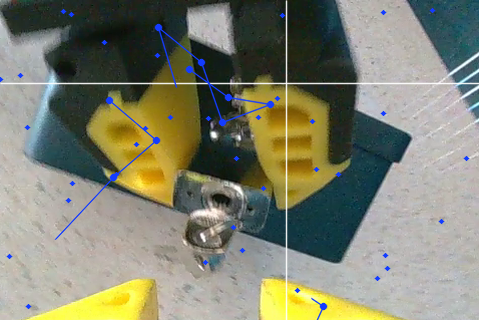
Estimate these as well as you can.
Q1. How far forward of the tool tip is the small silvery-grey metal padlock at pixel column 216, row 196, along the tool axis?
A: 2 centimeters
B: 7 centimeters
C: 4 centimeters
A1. C: 4 centimeters

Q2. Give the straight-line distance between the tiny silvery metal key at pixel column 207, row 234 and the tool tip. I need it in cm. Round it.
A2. 3 centimeters

